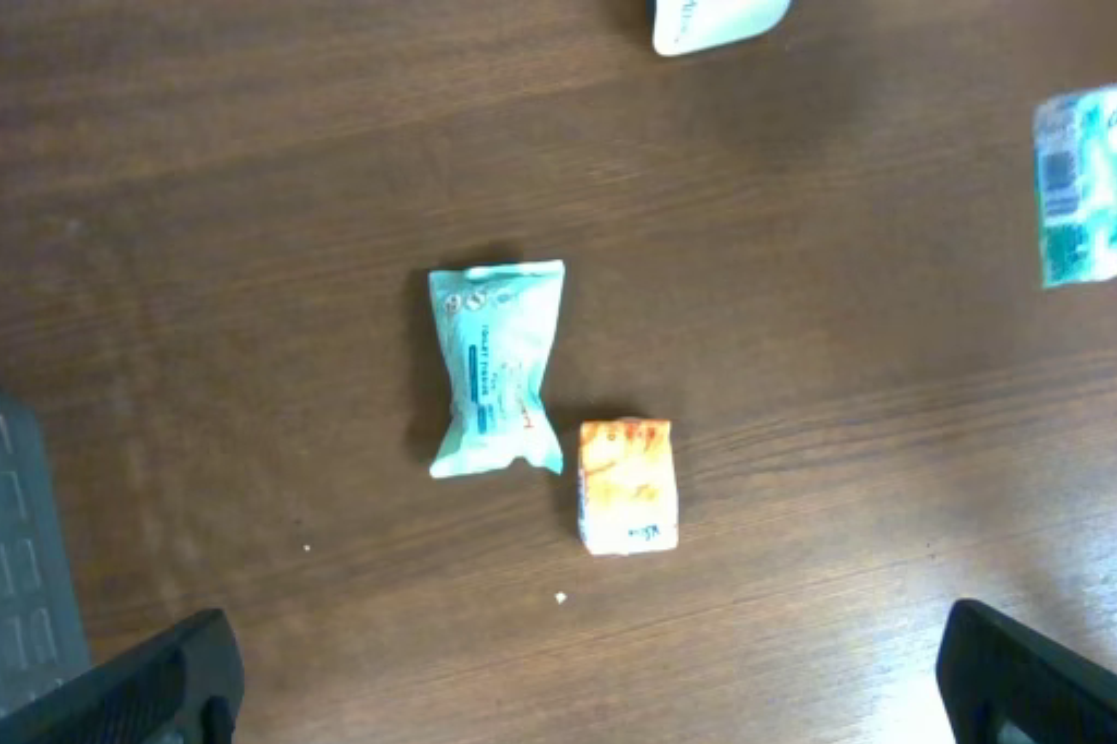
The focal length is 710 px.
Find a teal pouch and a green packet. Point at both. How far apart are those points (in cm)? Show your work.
Teal pouch: pixel (494, 302), depth ≈ 39.4 cm
Green packet: pixel (1105, 127), depth ≈ 28.4 cm
Offset across the image ≈ 26.9 cm
Depth offset = 39.4 − 28.4 = 11.0 cm
Total distance = √(offset across the image² + depth offset²) = √(26.9² + 11.0²) = 29.1 cm
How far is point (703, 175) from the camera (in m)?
0.449
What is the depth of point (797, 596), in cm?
43.2
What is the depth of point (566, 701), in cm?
41.8
